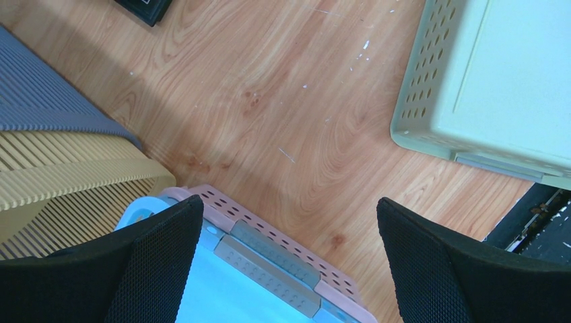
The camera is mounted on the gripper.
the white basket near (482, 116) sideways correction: Right: 5.2 inches.
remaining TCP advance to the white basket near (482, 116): 2.9 inches.
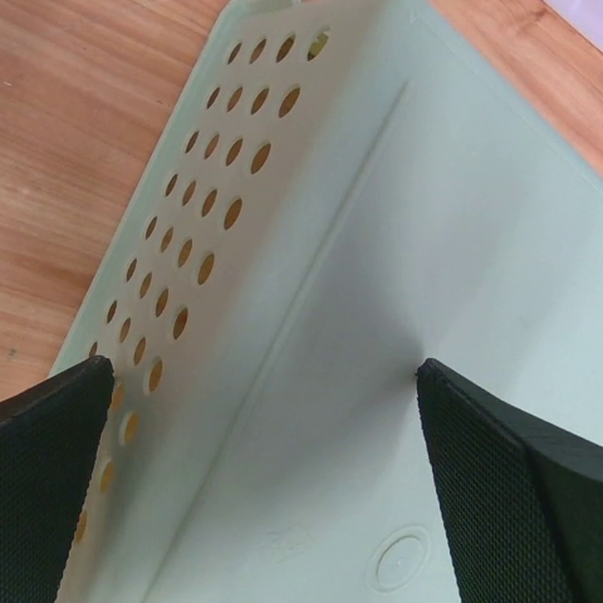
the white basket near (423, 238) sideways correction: Right: 1.6 inches.
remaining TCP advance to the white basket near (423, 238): 0.6 inches.
